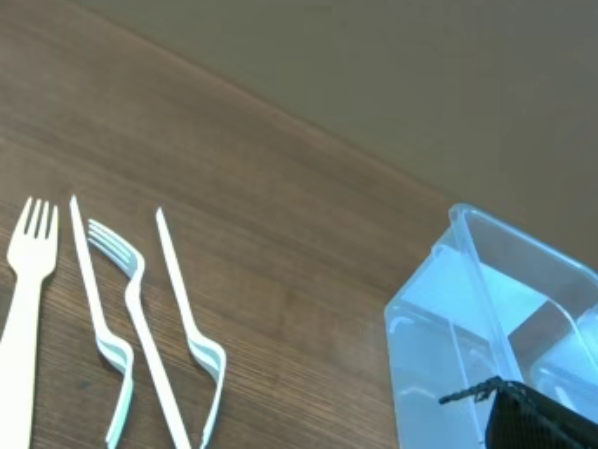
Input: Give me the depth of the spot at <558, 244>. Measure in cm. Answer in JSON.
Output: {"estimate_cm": 70.6}
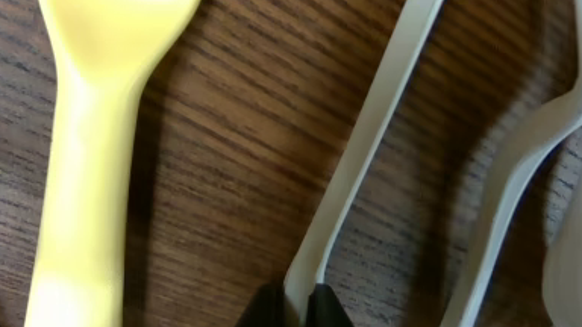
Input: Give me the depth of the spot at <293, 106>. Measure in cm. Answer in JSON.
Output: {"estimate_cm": 9.2}
